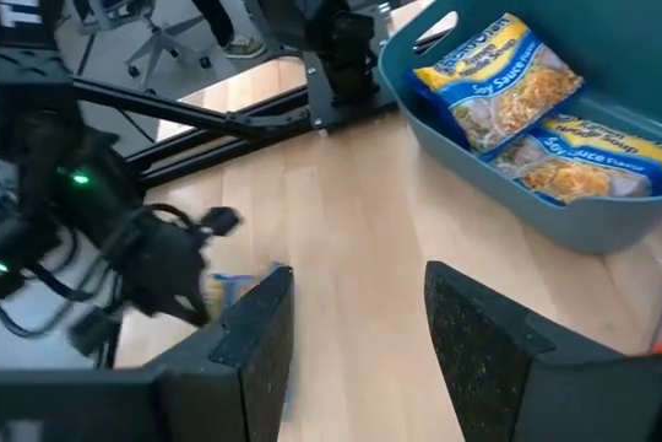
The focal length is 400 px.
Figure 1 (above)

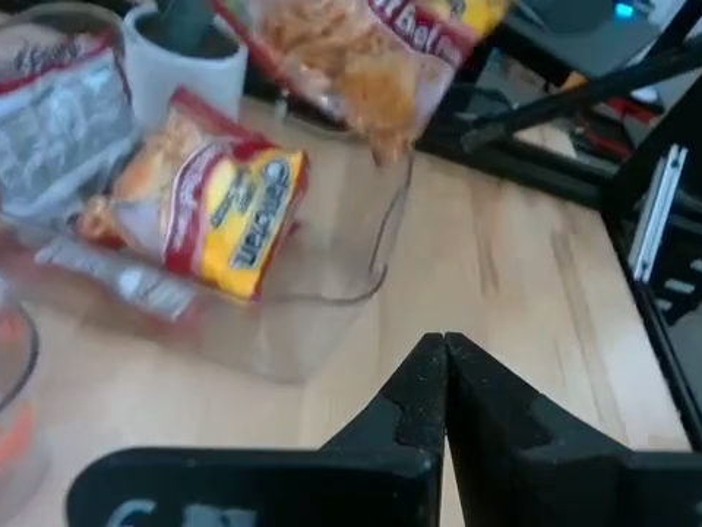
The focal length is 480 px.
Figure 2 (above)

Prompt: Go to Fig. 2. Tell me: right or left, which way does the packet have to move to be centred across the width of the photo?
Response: Right.

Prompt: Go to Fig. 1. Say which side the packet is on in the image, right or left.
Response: Right.

